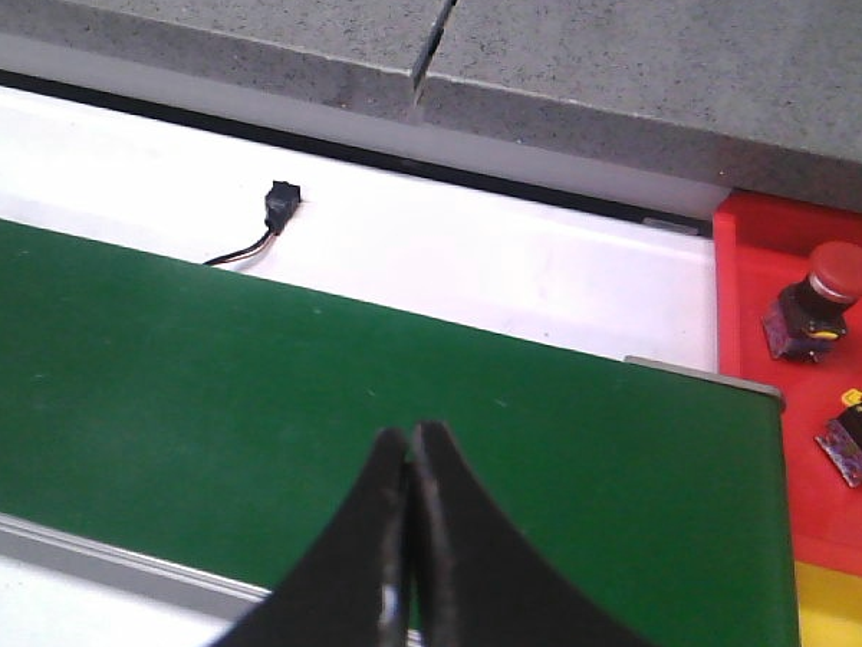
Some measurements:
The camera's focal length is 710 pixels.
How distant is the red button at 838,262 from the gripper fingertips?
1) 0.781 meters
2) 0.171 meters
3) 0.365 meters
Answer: 3) 0.365 meters
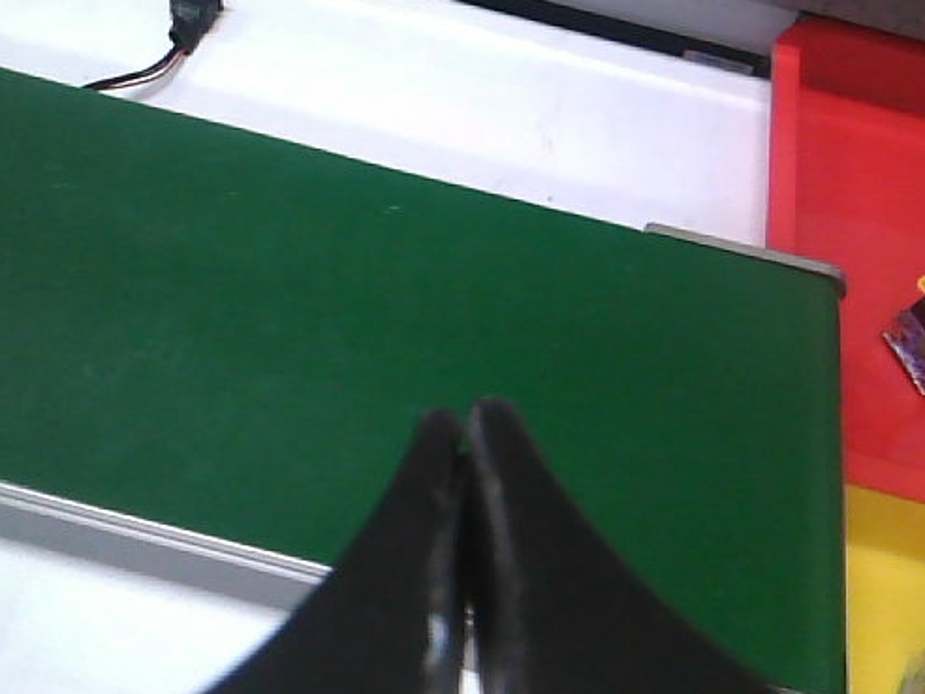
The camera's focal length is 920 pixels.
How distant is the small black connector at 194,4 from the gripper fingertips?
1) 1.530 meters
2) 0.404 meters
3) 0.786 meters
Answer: 2) 0.404 meters
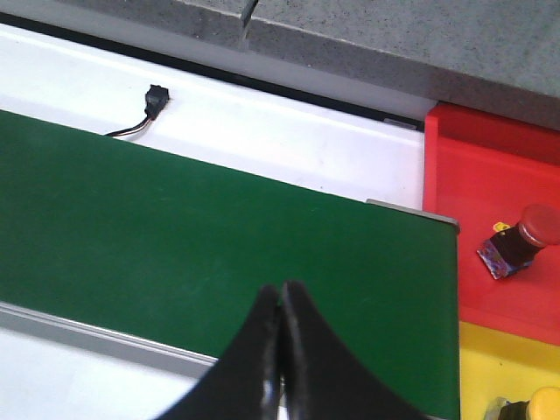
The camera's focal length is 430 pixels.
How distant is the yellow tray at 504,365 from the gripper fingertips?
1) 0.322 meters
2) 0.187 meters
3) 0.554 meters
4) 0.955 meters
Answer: 1) 0.322 meters
